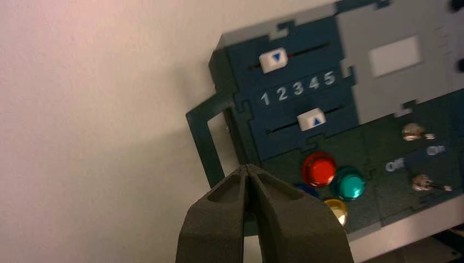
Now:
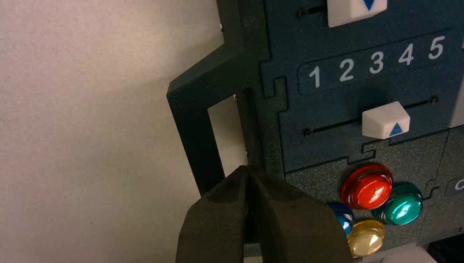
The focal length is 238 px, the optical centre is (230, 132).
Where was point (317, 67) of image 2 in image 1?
[265, 93]
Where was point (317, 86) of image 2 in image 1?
[267, 104]
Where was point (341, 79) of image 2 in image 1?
[279, 99]
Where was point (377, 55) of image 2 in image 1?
[296, 85]
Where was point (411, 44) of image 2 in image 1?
[314, 77]
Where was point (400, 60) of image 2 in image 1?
[310, 86]
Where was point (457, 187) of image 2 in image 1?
[389, 169]
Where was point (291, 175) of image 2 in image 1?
[265, 162]
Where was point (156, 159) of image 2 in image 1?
[176, 185]
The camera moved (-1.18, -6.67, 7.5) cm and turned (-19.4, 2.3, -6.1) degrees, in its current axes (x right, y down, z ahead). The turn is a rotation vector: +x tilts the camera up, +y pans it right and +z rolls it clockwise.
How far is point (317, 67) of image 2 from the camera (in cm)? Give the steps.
Same point in image 1: (265, 93)
Lens distortion: small
Corrected for the turn = (265, 93) rotated by (19.4, -2.3, 6.1) degrees = (268, 7)
Parallax in y = 7 - 67 = -60 px
Pixels from centre = 7 - 132 = -125 px
Depth = (focal length · move down - pixels from centre · move ahead) / parallax = (238 · (-6.67) - (-125) · 7.5) / (-60) = (-1587.46 - (-937.5)) / (-60) = -649.96 / (-60) = 10.8 cm
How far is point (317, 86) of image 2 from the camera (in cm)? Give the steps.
Same point in image 1: (267, 104)
Lens distortion: small
Corrected for the turn = (267, 104) rotated by (19.4, -2.3, 6.1) degrees = (268, 20)
Parallax in y = 20 - 86 = -66 px
Pixels from centre = 20 - 132 = -112 px
Depth = (focal length · move down - pixels from centre · move ahead) / parallax = (238 · (-6.67) - (-112) · 7.5) / (-66) = (-1587.46 - (-840)) / (-66) = -747.46 / (-66) = 11.3 cm
